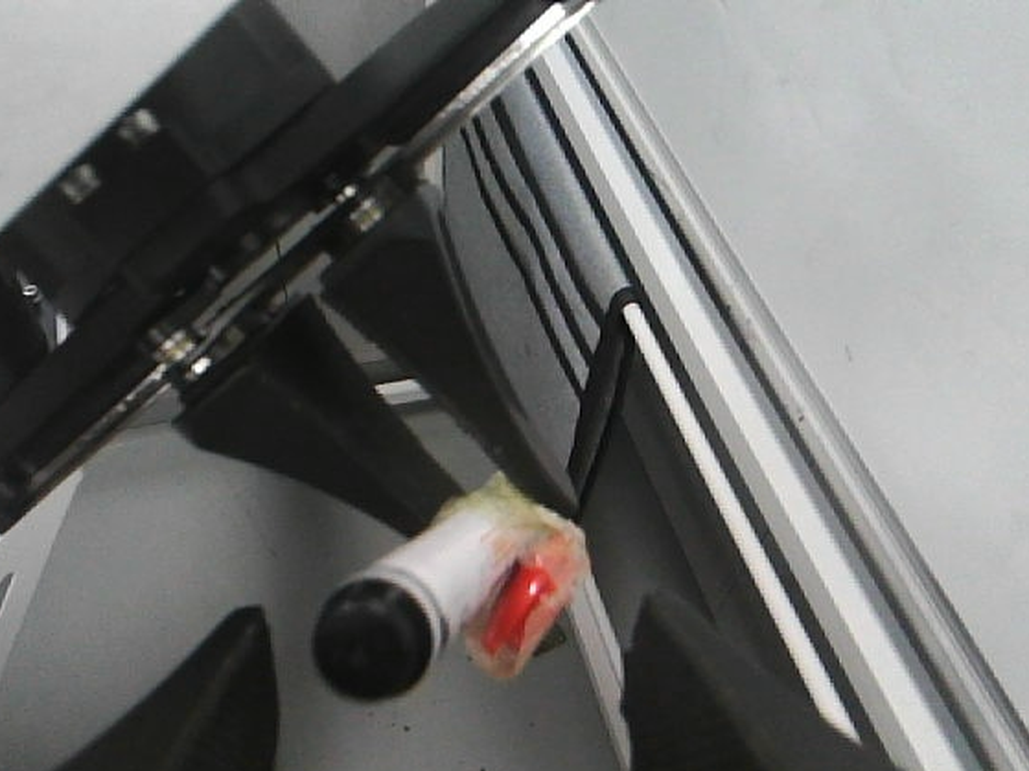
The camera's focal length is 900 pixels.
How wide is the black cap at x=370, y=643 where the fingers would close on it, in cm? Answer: 1.5
